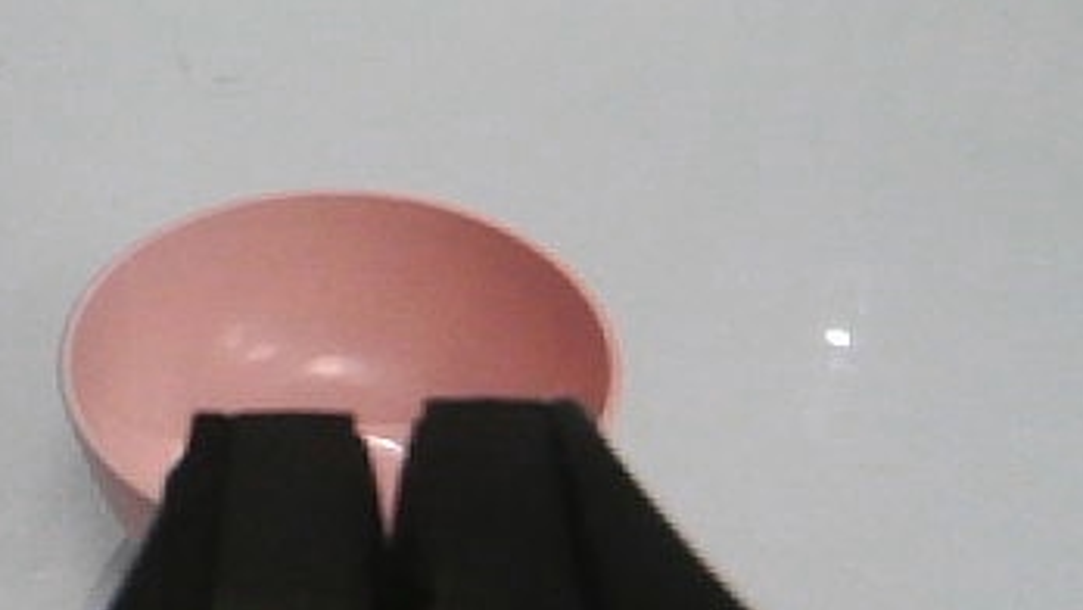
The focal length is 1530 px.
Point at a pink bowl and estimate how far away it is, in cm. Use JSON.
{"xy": [356, 303], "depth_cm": 42.5}
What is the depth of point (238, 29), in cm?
63.4
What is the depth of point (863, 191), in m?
0.543
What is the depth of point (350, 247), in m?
0.426
